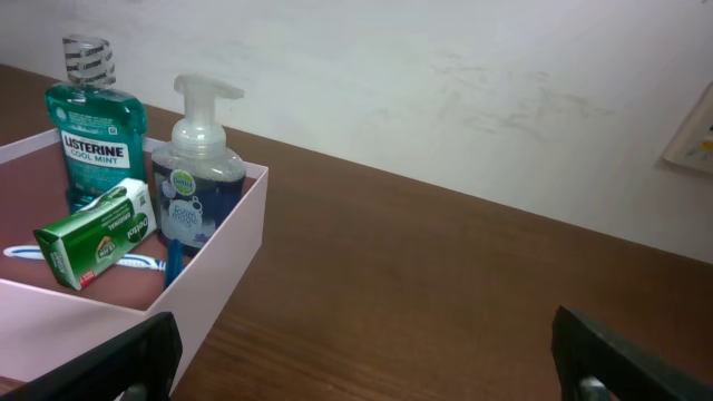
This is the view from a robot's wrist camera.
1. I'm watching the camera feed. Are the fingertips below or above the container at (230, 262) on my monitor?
below
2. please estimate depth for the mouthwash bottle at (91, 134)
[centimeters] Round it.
31
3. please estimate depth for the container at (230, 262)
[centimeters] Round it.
29
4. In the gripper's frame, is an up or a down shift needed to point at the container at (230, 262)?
down
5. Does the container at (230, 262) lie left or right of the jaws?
left
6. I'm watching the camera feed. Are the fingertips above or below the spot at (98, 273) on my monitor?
below
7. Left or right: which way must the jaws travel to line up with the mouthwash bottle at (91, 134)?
left
